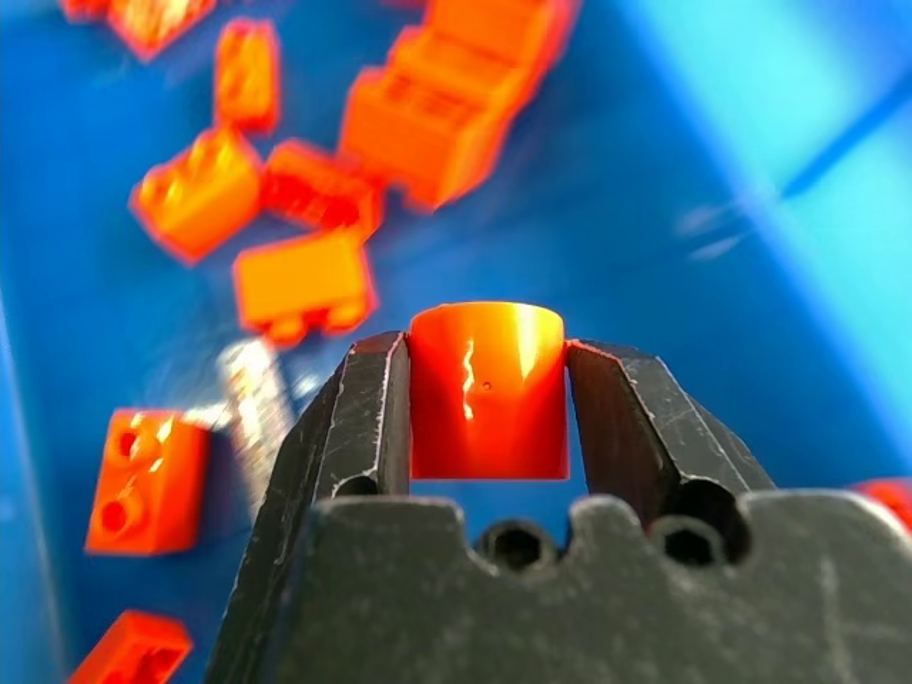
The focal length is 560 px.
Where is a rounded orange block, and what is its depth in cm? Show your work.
Location: (489, 399)
Edges: (484, 302), (490, 477)
Size in the image = sqrt((490 - 484)**2 + (477 - 302)**2) = 175 px
Real size ~ 3.1 cm
Depth = focal length * real size / size in the image = 560 * 3.1 / 175 = 9.9 cm
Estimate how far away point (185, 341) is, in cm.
15.3
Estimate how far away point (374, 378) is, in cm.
8.6
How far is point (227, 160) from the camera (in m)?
0.15
